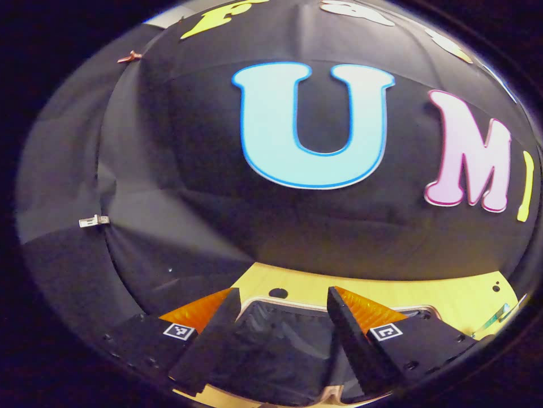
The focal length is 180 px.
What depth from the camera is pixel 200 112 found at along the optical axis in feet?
1.063

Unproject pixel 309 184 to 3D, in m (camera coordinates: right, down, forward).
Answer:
(0.070, -0.041, 0.326)

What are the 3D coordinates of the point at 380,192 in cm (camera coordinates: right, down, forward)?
(20.6, -2.5, 29.7)

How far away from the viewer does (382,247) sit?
0.349m

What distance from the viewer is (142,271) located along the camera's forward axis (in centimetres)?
40.1

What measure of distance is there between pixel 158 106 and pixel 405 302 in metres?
0.899

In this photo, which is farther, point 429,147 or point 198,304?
point 429,147

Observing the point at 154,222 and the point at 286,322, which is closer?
the point at 286,322

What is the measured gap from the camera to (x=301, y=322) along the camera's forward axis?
0.976 ft

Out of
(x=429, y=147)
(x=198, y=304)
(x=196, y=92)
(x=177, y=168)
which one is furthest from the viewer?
(x=177, y=168)

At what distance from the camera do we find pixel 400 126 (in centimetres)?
24.2

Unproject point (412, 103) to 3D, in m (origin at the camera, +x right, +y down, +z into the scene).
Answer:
(0.261, -0.220, 0.213)

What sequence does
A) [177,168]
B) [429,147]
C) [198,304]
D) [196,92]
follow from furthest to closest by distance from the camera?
[177,168] > [196,92] > [429,147] > [198,304]

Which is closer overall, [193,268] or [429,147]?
[429,147]

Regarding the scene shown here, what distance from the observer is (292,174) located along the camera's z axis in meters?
0.327

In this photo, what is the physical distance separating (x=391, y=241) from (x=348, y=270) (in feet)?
0.500

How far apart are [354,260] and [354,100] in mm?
406

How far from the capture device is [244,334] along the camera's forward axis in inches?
10.54

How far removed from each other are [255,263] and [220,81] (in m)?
0.584

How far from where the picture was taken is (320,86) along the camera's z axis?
0.827 ft

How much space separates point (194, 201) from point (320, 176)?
32.9 cm

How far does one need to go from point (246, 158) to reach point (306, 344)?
42.9 cm

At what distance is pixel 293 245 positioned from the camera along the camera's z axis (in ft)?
1.434
